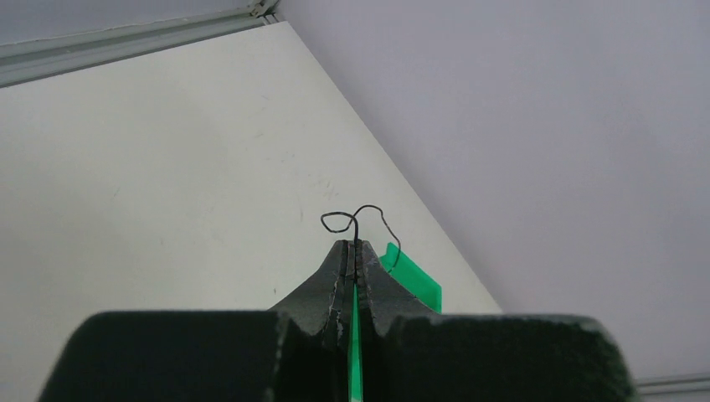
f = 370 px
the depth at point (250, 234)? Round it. The camera is 42 cm from point (250, 234).
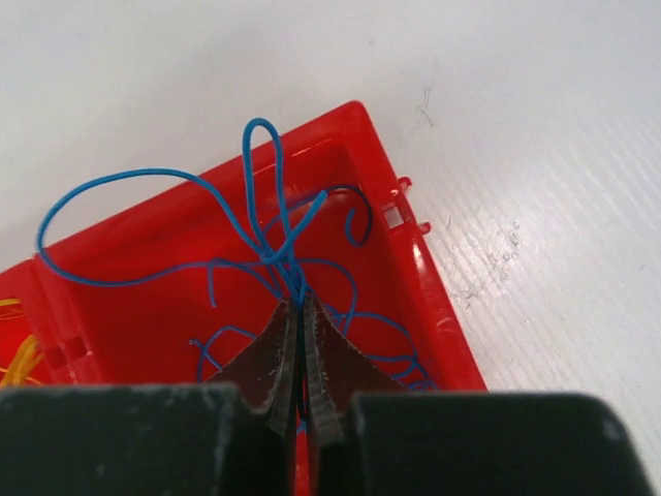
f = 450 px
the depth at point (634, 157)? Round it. The camera is 19 cm from point (634, 157).
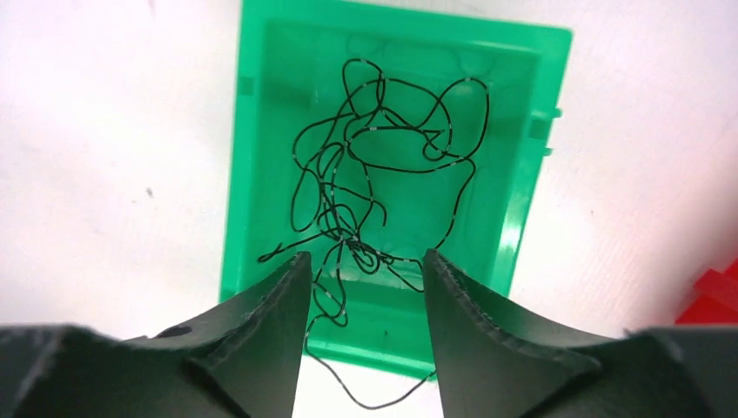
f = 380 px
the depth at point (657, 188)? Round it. The camera is 21 cm from point (657, 188).
